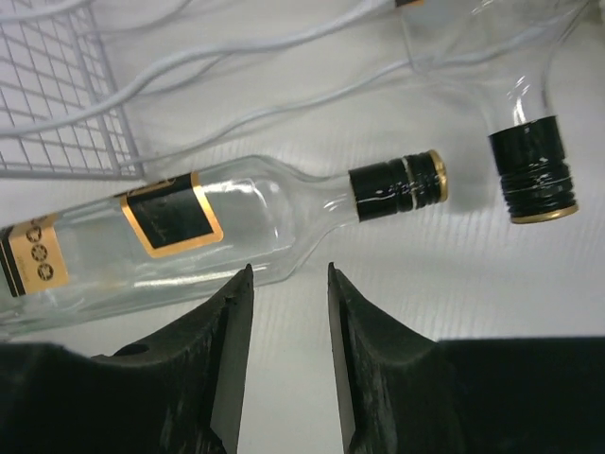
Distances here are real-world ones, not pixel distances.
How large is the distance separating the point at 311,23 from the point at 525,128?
0.14m

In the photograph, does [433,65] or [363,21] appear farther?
[363,21]

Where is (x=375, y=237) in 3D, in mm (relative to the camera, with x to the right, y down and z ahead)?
(45, 6, 238)

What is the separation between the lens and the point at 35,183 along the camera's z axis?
25.8 cm

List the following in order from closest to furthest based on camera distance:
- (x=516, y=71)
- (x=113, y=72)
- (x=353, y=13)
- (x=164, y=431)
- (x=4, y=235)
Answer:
1. (x=164, y=431)
2. (x=516, y=71)
3. (x=4, y=235)
4. (x=353, y=13)
5. (x=113, y=72)

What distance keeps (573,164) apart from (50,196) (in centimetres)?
34.3

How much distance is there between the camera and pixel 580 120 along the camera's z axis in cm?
21.9

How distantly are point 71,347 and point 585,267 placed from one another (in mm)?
353

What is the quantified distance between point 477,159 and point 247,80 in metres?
0.15

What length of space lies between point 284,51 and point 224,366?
7.94 inches

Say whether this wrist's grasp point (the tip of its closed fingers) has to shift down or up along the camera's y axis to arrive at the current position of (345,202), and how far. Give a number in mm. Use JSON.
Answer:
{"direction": "up", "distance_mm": 33}

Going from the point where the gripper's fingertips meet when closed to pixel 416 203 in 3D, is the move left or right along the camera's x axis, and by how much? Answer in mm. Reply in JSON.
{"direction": "right", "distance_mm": 63}

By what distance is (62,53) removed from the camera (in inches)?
9.77

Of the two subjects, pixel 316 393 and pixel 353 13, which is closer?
pixel 353 13

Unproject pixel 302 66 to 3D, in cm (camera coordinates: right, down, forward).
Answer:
(-0.2, -10.2, 23.2)

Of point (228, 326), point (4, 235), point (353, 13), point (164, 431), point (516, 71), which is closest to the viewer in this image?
point (164, 431)

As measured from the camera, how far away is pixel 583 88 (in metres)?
0.22

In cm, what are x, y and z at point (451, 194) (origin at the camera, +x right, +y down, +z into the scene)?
(9.1, -2.2, 23.1)

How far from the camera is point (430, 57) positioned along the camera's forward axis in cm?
19.8

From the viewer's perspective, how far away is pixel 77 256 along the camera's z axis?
192 millimetres

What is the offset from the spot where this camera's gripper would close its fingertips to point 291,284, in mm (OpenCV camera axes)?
(-3, 17, 98)

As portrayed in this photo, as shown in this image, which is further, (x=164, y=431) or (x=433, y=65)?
(x=433, y=65)

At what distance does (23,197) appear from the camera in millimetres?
261

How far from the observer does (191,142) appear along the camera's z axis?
0.801 ft

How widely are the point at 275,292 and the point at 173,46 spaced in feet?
0.57

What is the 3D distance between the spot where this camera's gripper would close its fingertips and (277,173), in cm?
5.5

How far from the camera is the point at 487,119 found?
18.2 centimetres
